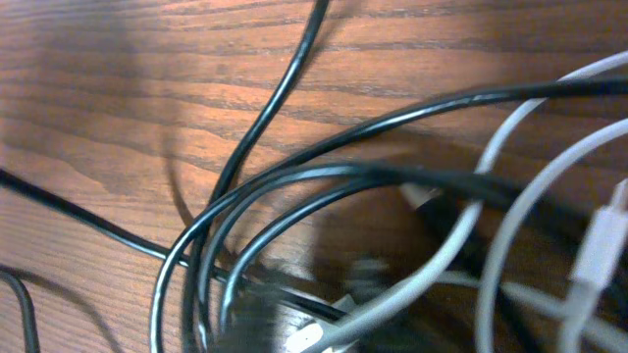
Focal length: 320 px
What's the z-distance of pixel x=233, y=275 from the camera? 11.3 cm.
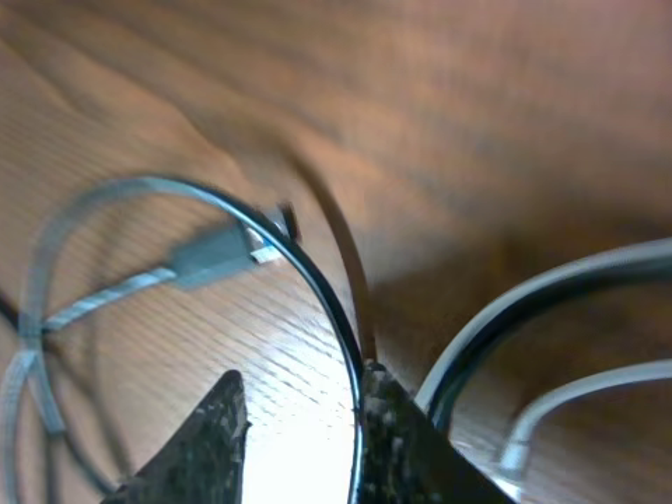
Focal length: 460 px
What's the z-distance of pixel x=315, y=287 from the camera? 12.9 cm.
